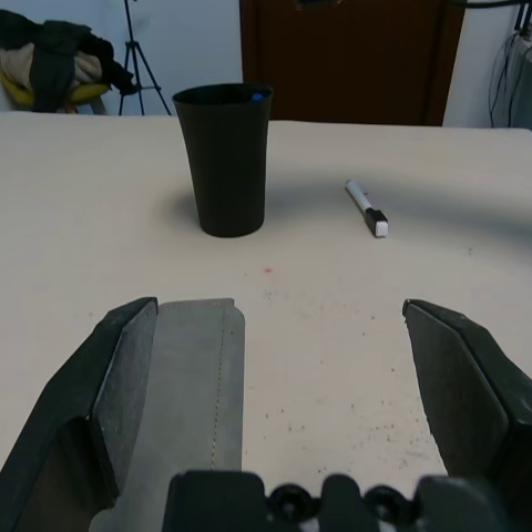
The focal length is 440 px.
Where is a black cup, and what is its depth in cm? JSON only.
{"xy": [223, 162], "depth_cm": 33.7}
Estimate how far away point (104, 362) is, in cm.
8.7
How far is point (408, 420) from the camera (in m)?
0.217
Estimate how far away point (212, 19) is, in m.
1.989
